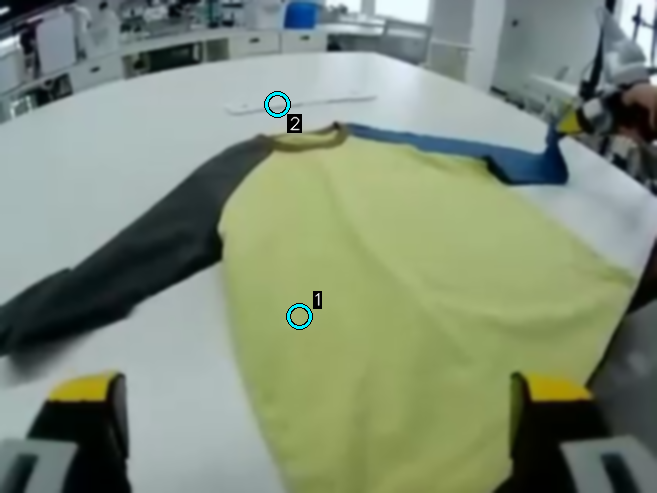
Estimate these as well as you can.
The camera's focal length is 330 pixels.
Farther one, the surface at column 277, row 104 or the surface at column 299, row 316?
the surface at column 277, row 104

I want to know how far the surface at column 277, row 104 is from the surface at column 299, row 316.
47.0 centimeters

